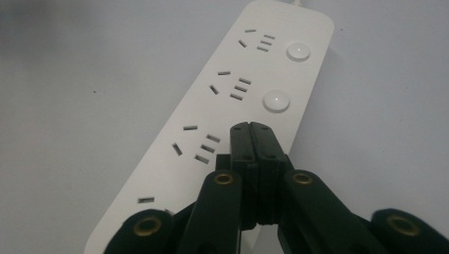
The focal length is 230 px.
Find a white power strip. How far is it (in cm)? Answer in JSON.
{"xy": [251, 87], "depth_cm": 13.9}
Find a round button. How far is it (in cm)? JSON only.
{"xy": [276, 100], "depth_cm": 13.2}
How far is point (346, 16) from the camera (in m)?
0.21
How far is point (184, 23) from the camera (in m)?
0.22
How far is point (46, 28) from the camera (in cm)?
21.9
